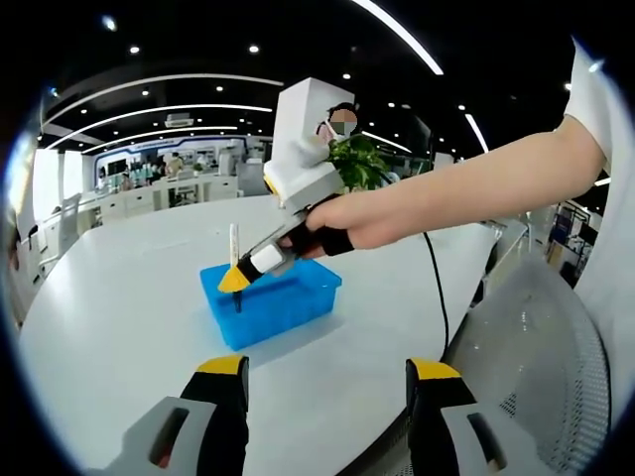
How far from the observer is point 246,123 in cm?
384.0

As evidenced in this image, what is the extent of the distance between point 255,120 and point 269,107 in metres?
0.52

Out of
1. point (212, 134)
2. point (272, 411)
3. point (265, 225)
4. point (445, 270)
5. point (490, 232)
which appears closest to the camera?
point (272, 411)

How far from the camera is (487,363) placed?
0.584 feet

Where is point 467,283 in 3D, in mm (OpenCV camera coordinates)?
(333, 60, 422)

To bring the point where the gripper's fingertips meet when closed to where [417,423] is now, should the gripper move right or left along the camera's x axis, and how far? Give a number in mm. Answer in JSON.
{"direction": "right", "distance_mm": 36}

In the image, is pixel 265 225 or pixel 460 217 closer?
pixel 460 217

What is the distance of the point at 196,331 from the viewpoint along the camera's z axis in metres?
0.22

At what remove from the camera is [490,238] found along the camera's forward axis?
93.4cm

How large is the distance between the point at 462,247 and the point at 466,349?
0.58 metres

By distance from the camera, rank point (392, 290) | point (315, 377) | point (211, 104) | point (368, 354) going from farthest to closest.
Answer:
point (211, 104) → point (392, 290) → point (368, 354) → point (315, 377)

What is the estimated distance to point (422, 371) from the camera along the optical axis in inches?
3.48

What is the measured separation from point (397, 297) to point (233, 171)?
3.31 meters

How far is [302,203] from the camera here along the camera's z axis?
19.5cm

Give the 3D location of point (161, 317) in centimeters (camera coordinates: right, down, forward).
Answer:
(-24.7, 8.8, 22.4)

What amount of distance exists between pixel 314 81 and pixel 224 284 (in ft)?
10.99

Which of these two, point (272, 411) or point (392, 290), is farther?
point (392, 290)

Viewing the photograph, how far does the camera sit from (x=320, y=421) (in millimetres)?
147

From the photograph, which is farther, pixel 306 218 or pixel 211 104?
pixel 211 104

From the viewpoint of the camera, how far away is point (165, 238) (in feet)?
1.57

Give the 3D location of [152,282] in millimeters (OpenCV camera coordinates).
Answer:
(-339, 46, 292)

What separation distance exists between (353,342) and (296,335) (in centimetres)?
7.3

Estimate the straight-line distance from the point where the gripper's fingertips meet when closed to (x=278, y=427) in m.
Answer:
0.11

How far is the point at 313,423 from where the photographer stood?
0.475 ft

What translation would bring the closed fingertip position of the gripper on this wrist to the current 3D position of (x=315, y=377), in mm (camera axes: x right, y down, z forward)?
(-19, 68, 80)

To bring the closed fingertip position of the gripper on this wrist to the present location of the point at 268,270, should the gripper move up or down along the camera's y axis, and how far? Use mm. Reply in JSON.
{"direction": "up", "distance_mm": 46}

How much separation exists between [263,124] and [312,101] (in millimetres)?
2205
